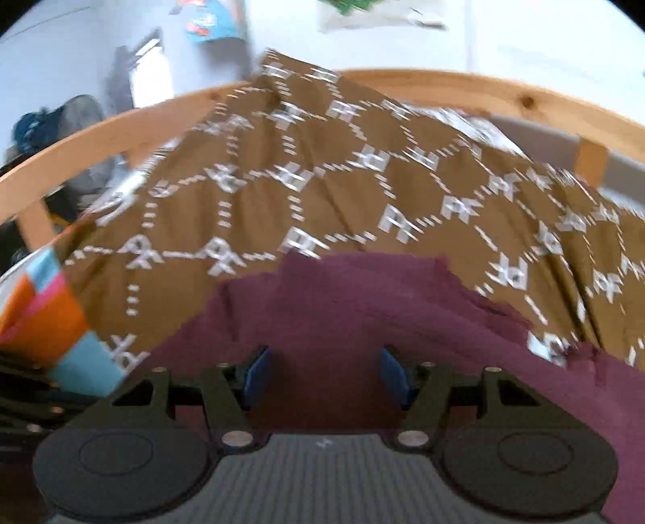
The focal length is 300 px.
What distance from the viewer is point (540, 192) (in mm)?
241

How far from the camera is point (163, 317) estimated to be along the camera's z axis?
19.6cm

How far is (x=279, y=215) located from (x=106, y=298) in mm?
158

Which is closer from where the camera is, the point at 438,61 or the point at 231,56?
the point at 438,61

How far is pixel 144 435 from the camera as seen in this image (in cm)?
5.0

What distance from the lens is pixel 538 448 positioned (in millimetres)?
45

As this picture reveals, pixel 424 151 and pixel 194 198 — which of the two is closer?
pixel 194 198

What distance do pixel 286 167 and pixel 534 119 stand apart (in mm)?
340

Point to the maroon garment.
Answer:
(363,306)

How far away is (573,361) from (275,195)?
0.27 metres

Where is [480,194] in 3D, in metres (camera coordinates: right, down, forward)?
(0.145, -0.083, 0.249)

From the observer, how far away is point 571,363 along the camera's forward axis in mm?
150

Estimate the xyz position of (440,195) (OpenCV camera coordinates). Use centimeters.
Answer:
(10.4, -8.0, 25.6)

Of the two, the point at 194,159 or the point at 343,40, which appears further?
the point at 343,40

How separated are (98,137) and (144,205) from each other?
0.658 ft

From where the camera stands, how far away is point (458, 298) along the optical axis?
0.17 m

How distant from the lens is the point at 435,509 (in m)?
0.04

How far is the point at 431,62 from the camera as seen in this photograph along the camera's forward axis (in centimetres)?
37.8
